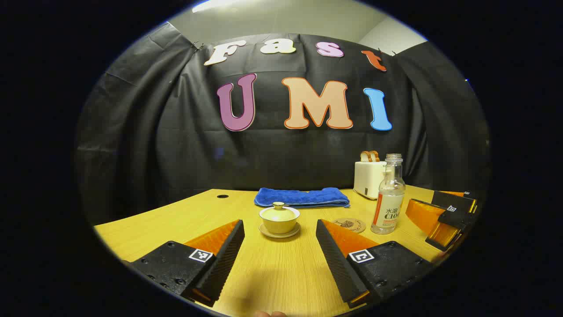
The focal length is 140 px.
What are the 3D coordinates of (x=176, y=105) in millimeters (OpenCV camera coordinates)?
(-590, -369, 575)

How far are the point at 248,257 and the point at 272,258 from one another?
4.0cm

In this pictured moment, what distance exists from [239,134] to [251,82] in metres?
0.289

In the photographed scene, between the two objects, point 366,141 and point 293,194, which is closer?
point 293,194

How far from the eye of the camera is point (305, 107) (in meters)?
0.597

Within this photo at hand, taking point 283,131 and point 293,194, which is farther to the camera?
point 283,131

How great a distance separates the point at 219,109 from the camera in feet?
2.156

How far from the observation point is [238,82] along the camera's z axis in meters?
0.544

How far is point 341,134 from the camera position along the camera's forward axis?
614 mm

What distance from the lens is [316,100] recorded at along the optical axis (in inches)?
23.28

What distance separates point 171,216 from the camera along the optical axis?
293mm

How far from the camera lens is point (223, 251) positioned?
7.8 cm

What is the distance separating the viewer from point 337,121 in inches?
23.73

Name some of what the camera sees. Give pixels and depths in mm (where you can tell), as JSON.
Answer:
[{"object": "round coaster", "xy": [349, 225], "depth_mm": 276}, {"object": "folded blue towel", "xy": [301, 197], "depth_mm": 447}, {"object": "cream teacup", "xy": [279, 221], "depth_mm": 243}, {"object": "clear uncapped water bottle", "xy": [388, 196]}]

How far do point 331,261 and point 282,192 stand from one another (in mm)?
457

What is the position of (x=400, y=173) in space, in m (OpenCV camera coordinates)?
(0.235, 0.026, 0.201)

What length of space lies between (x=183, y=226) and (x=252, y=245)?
19.3cm

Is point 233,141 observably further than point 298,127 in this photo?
Yes
